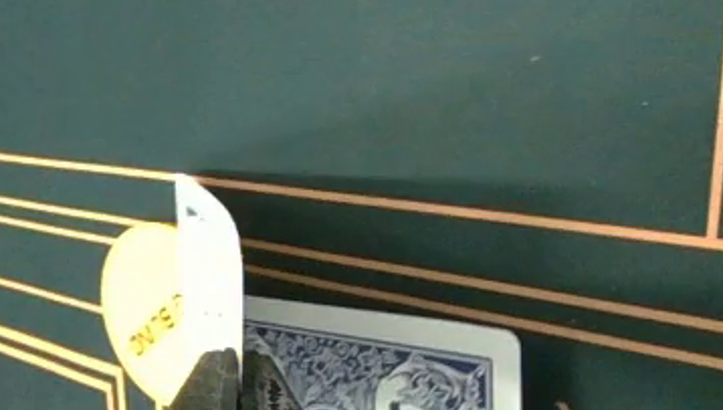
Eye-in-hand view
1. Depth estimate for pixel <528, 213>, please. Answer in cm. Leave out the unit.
15.9
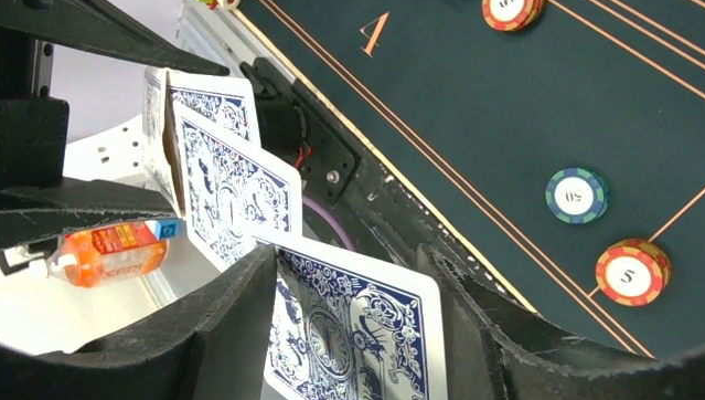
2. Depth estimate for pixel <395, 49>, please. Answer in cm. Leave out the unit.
43.9
